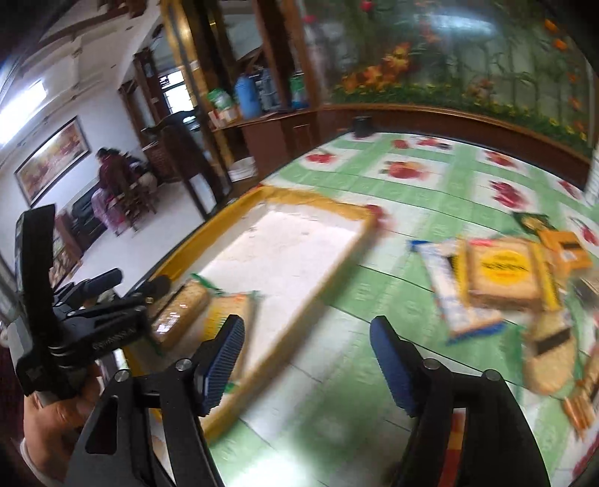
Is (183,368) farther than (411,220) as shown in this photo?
No

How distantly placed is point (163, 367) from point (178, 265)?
0.129 metres

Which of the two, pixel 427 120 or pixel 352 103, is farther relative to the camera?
pixel 352 103

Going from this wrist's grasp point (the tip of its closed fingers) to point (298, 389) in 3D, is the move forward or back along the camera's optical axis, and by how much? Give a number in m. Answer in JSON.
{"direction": "forward", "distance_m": 0.033}

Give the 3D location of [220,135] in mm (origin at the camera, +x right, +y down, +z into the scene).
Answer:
(-777, -1118, 1797)

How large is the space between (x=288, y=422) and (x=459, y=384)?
0.133 meters

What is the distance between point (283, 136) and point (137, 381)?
1537 millimetres

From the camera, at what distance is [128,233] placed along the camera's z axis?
2.428 meters

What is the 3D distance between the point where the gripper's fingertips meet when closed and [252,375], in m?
0.063

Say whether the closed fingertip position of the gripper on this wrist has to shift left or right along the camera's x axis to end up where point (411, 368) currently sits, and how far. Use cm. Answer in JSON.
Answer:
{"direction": "right", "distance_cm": 3.8}

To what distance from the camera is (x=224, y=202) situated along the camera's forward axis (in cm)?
105.0

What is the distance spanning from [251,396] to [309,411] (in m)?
0.048

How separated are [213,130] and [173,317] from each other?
2.023m

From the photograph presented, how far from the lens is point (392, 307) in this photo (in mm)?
196

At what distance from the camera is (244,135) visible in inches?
60.17

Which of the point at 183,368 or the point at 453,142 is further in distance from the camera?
the point at 453,142

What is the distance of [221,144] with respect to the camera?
6.137 ft

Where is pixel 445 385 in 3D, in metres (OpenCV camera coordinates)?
(0.048, 0.044, 0.059)

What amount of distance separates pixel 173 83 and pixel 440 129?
4772mm

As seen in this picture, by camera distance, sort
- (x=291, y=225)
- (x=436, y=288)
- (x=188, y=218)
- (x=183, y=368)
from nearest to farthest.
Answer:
(x=183, y=368), (x=436, y=288), (x=291, y=225), (x=188, y=218)

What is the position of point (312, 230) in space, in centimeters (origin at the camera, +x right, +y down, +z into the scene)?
(0.9, -3.6, 29.7)

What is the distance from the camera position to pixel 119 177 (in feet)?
6.563

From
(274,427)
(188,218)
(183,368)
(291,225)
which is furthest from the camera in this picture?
(188,218)

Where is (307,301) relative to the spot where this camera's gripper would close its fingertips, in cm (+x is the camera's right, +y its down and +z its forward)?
(0.1, -0.4, 4.6)

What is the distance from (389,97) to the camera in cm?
96.9

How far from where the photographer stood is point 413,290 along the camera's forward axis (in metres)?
0.202

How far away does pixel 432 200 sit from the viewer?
0.292 m
